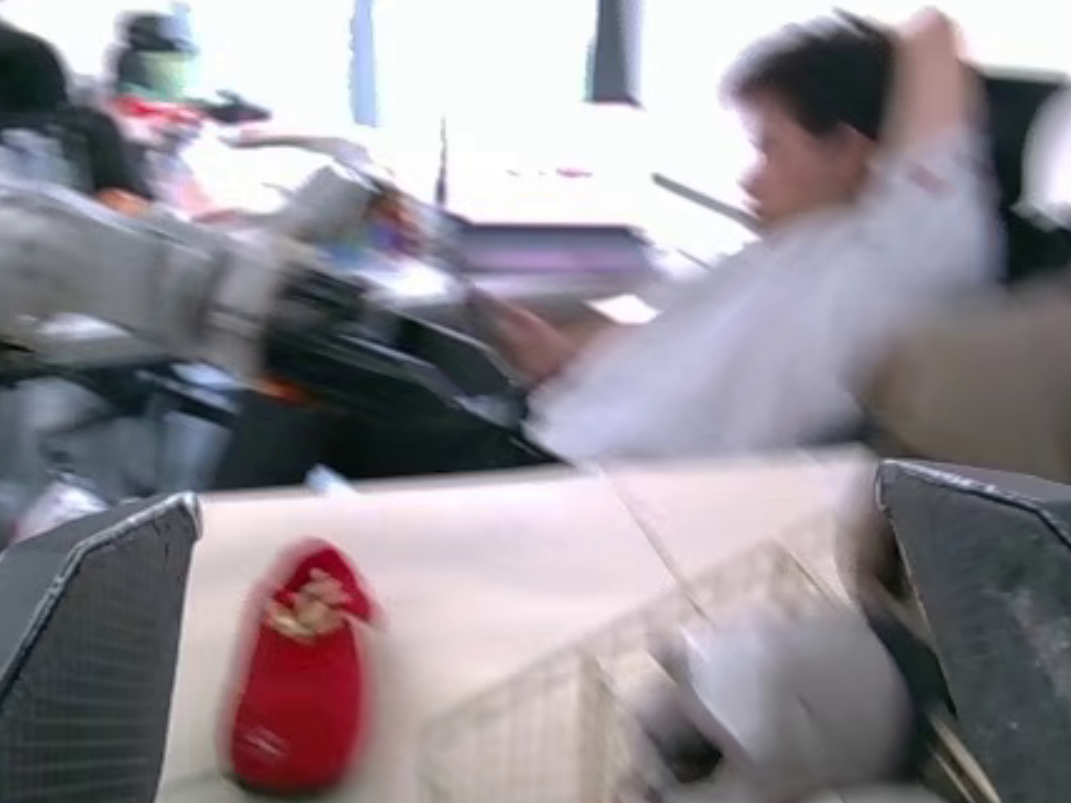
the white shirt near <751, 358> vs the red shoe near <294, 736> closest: the red shoe
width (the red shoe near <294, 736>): 63 mm
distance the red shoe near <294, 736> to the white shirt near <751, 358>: 722 mm
